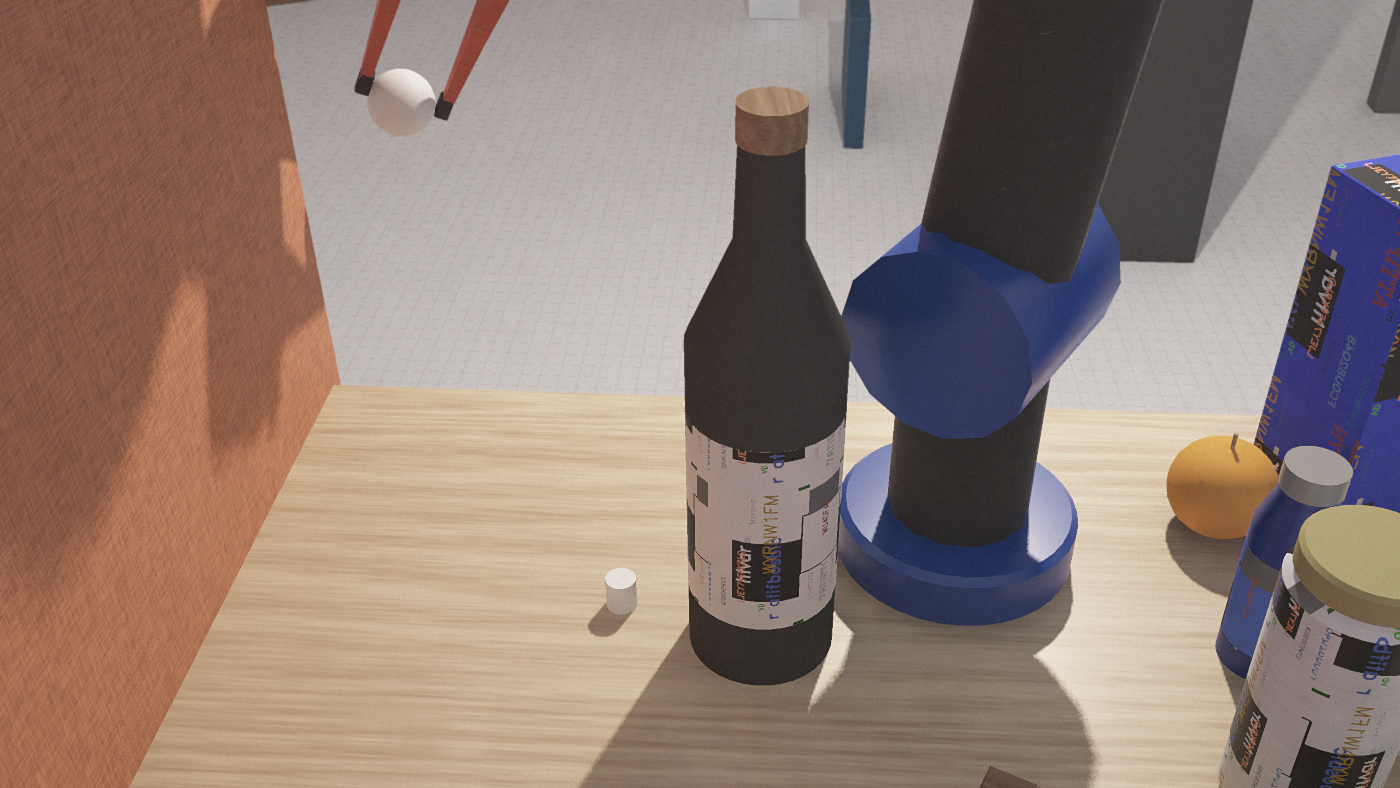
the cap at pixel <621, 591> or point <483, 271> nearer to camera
The cap at pixel <621, 591>

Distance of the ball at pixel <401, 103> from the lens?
85.6 cm

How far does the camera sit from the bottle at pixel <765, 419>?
60.0 cm

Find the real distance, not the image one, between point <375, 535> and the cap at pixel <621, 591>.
16.2 cm

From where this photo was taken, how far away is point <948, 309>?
63.3 cm

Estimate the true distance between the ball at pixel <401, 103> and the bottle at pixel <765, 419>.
38.7 cm

